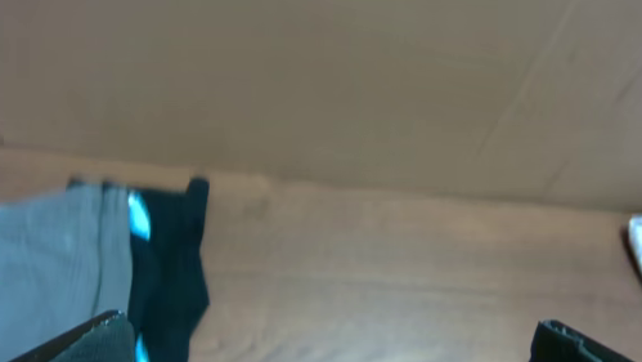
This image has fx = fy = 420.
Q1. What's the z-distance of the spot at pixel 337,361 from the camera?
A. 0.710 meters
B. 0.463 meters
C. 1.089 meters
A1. B. 0.463 meters

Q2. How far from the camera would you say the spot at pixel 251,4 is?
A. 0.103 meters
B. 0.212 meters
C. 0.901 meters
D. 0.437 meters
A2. D. 0.437 meters

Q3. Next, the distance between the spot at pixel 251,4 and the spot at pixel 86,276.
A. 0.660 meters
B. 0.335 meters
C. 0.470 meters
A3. B. 0.335 meters

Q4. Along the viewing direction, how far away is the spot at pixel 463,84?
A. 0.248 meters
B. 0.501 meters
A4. B. 0.501 meters

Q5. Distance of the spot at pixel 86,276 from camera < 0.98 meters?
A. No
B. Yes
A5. B. Yes

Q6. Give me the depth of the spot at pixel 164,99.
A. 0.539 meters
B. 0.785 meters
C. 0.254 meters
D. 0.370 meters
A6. A. 0.539 meters

